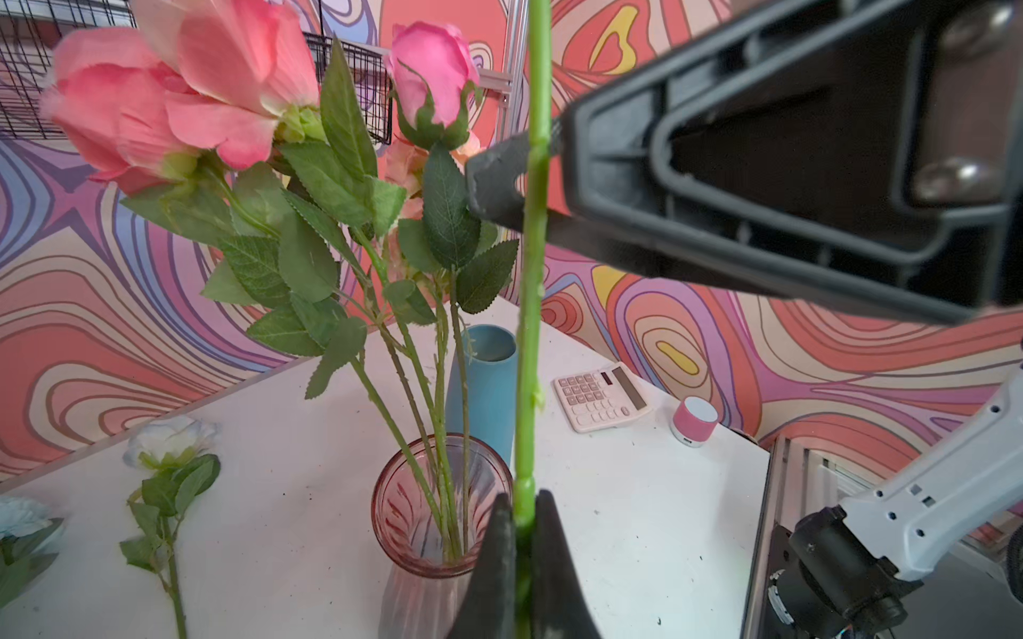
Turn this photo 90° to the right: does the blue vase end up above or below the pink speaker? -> above
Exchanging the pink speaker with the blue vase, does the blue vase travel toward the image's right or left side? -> right
